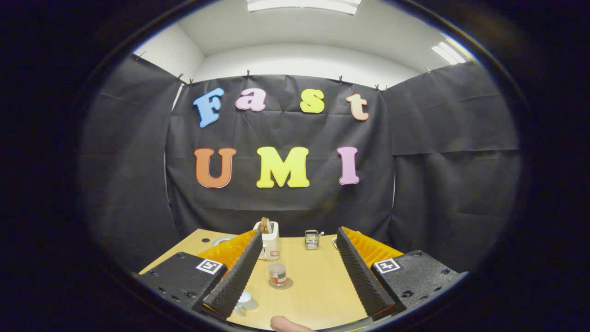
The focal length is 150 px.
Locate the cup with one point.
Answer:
(244, 300)

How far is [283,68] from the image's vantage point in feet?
3.480

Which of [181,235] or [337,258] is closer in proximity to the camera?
[337,258]

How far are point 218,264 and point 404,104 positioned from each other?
1.415m

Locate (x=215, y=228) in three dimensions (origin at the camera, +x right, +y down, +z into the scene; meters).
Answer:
(-0.592, 0.453, 0.875)

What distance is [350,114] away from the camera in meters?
1.073

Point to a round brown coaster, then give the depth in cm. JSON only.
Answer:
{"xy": [289, 283], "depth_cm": 40.5}

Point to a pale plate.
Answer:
(222, 239)

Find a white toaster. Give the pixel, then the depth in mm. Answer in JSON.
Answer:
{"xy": [269, 239], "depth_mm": 578}

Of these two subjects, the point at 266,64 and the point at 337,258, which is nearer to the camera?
the point at 337,258

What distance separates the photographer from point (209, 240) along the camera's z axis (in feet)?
2.245

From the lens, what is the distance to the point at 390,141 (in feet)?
3.576

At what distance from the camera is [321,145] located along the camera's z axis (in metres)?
1.028

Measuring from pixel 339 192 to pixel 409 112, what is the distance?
93.3 centimetres

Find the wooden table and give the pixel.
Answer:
[318, 286]

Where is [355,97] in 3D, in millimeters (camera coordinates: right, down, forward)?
(480, -732, 1088)

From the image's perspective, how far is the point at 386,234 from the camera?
3.578 ft

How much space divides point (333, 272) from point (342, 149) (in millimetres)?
880

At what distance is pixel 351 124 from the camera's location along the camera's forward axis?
1067 mm

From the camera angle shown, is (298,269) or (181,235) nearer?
(298,269)

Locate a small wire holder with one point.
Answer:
[312, 239]

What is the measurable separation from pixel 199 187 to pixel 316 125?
0.976 metres

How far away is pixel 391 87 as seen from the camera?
98.0cm
